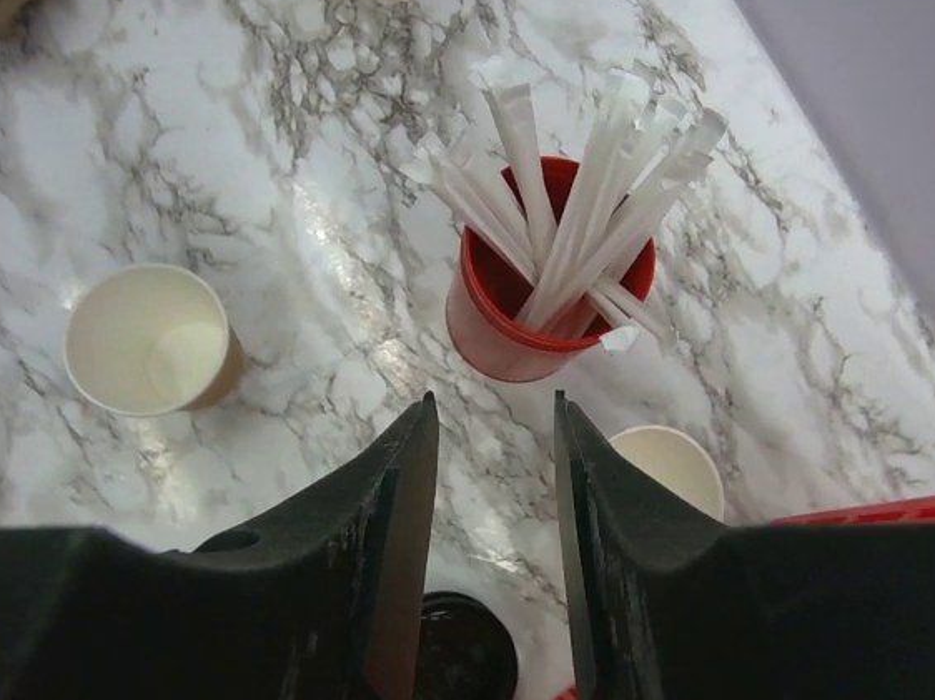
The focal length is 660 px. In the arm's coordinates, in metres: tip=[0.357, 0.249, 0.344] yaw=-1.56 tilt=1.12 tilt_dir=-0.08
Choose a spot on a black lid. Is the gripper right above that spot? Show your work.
Black lid: at (468, 655)
Going straight down, the gripper lands at: (428, 470)
Offset right in the image ≈ 0.026 m
Offset up in the image ≈ -0.117 m
Image right, in the arm's axes = (cos(yaw), sin(yaw)) = (cos(-1.56), sin(-1.56)) = (0.011, -1.000)
Image up, in the arm's axes = (-sin(yaw), cos(yaw)) = (1.000, 0.011)
Move = offset right × image right + offset up × image up = 0.026 × (0.011, -1.000) + (-0.117) × (1.000, 0.011) = (-0.117, -0.027) m
Goal = tip + move = (0.357, 0.249) + (-0.117, -0.027) = (0.240, 0.222) m
Length of the move = √((-0.117)² + (-0.027)²) = 0.120 m
Lined up (within 0.02 m)? 0.120 ≥ 0.02, so no
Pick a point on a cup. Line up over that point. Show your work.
Cup: at (153, 348)
Going straight down, the gripper lands at: (428, 470)
Offset right in the image ≈ -0.191 m
Offset up in the image ≈ 0.084 m
Image right, in the arm's axes = (cos(yaw), sin(yaw)) = (cos(-1.56), sin(-1.56)) = (0.011, -1.000)
Image up, in the arm's axes = (-sin(yaw), cos(yaw)) = (1.000, 0.011)
Move = offset right × image right + offset up × image up = -0.191 × (0.011, -1.000) + 0.084 × (1.000, 0.011) = (0.082, 0.192) m
Goal = tip + move = (0.357, 0.249) + (0.082, 0.192) = (0.439, 0.441) m
Length of the move = √(0.082² + 0.192²) = 0.209 m
Lined up before the move (within 0.02 m)? 0.209 ≥ 0.02, so no
